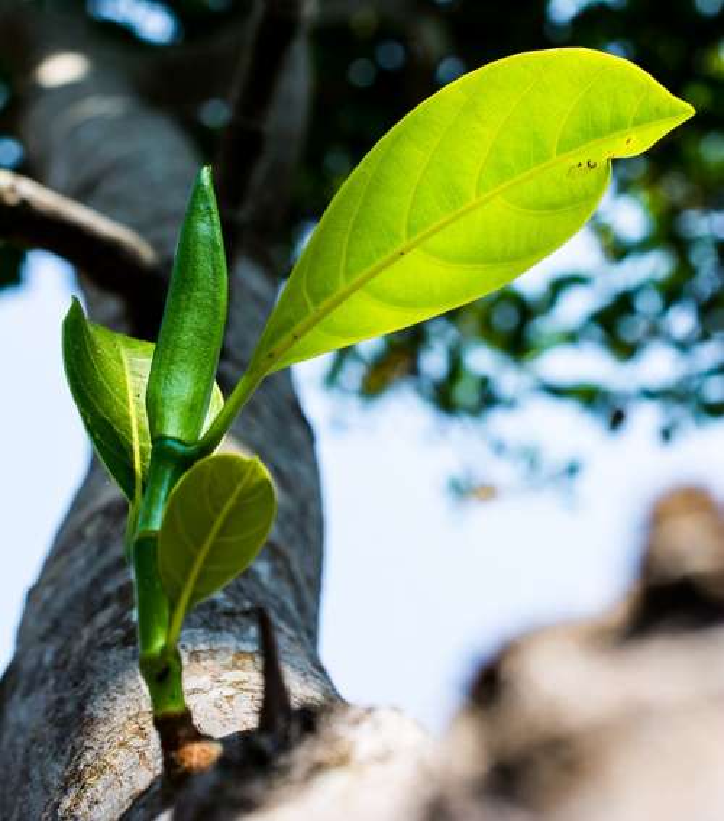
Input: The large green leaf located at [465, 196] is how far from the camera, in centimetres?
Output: Close to 43.9 cm.
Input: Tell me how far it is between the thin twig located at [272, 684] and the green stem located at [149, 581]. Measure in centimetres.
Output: That's roughly 5.8 cm.
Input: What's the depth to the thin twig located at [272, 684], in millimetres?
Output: The depth is 352 mm.
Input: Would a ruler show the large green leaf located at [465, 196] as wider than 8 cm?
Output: No
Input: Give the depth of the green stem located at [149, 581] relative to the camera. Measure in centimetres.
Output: It's about 39.8 cm away.
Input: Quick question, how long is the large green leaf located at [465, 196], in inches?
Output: It measures roughly 5.0 in.
